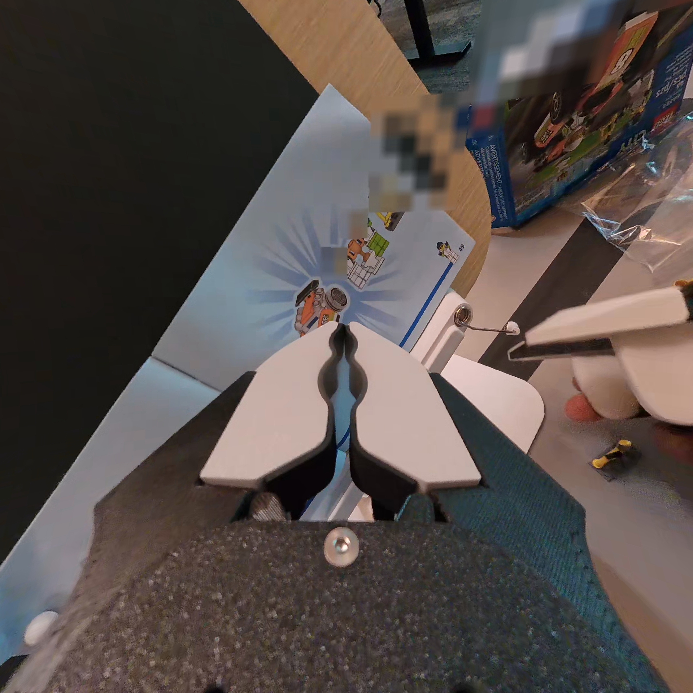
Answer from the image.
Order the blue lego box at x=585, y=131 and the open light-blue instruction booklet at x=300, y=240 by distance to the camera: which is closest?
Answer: open light-blue instruction booklet
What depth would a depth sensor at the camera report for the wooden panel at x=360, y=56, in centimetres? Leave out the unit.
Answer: 12
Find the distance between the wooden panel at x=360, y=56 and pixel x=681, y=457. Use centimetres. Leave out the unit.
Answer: 26
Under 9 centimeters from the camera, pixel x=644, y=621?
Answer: no
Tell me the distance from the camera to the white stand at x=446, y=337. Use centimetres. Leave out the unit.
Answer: 15
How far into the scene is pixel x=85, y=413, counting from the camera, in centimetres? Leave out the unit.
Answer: 11
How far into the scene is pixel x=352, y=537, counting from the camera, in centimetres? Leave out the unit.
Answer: 5
